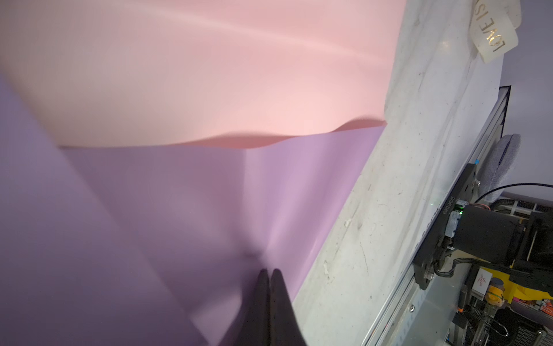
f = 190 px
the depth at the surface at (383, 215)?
168 millimeters
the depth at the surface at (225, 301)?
90 millimeters
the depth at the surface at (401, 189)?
179 millimeters
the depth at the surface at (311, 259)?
119 millimeters
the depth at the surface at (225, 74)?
60 millimeters
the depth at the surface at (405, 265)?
231 millimeters
